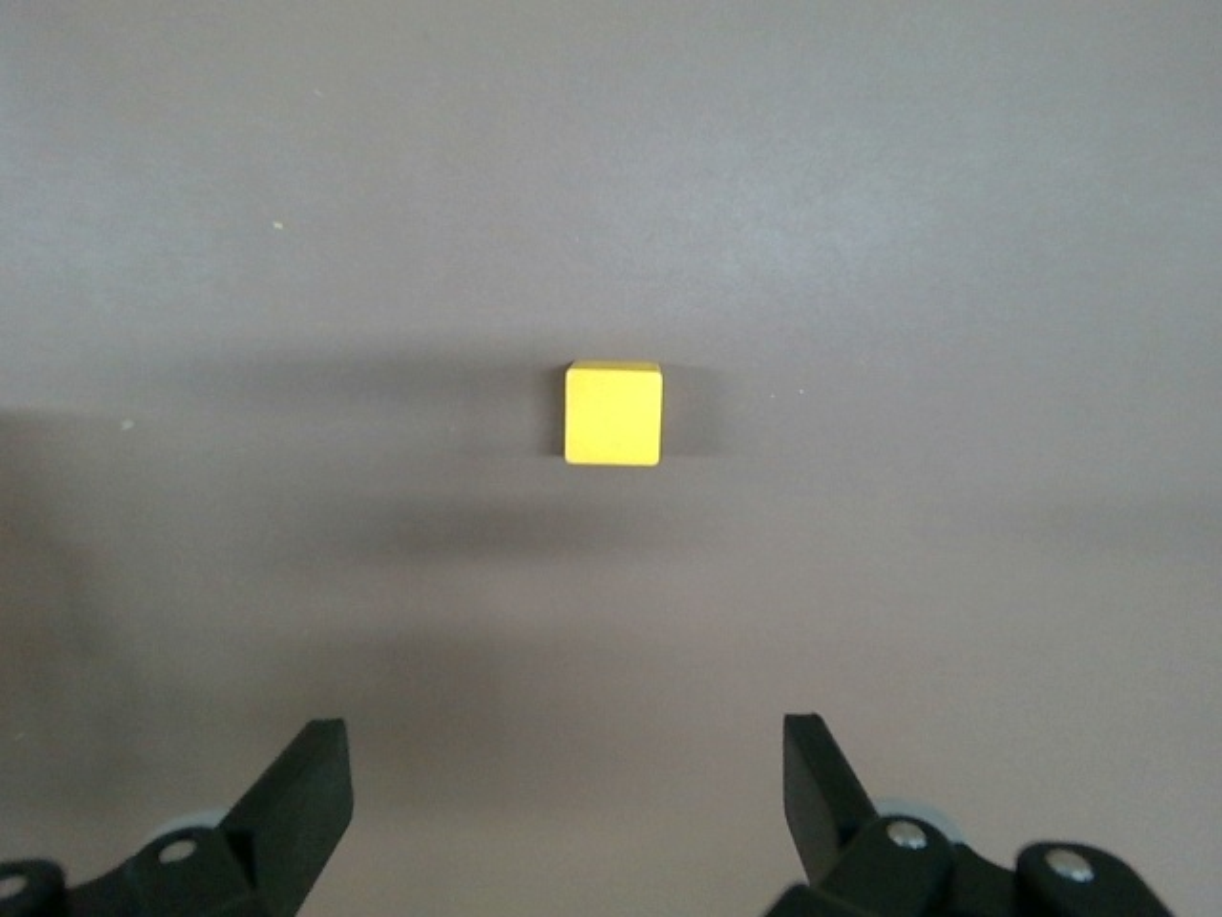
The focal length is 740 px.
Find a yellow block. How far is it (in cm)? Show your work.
Location: (613, 400)
Edge pixels: (613, 363), (613, 465)
Size in the image = 465 - 363 = 102 px
True size: about 5.4 cm
Depth = focal length * true size / size in the image = 740 * 5.4 / 102 = 39.2 cm
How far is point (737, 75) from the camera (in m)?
0.391
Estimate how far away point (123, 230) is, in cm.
42.0
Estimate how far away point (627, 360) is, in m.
0.429
